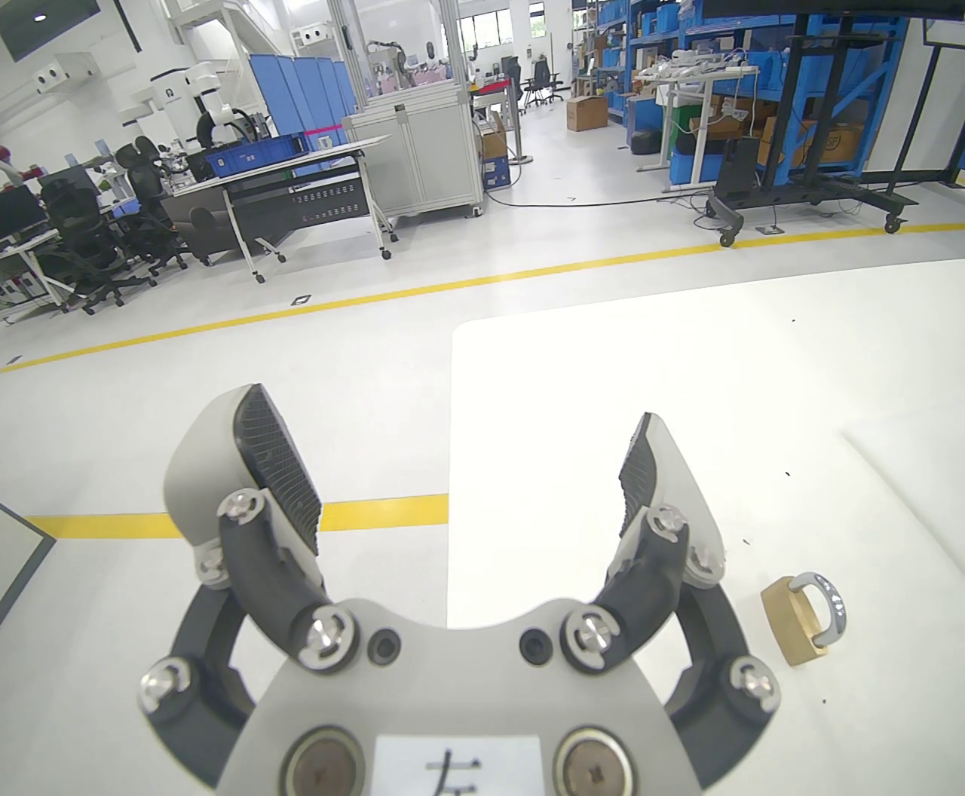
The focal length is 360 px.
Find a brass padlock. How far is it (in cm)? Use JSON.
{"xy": [795, 626], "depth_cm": 20.4}
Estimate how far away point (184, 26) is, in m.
4.598
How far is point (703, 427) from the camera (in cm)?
33.3
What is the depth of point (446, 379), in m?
1.539
